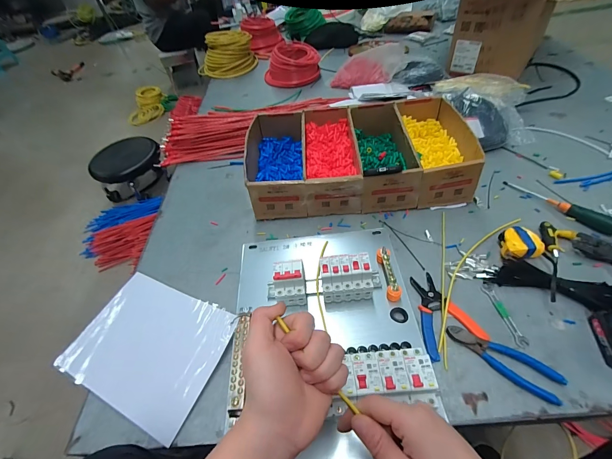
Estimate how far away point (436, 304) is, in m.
0.520
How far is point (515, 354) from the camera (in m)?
0.457
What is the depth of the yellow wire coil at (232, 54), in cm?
136.8
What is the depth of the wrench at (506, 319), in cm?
51.4
